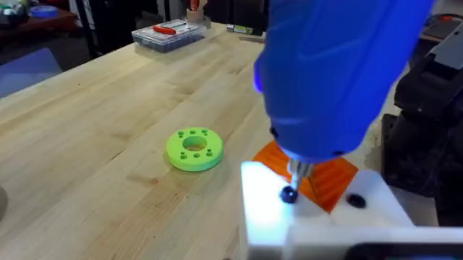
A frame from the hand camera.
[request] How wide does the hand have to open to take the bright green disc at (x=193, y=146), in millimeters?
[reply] 86 millimeters
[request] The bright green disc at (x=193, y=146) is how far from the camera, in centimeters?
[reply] 43.4 centimeters
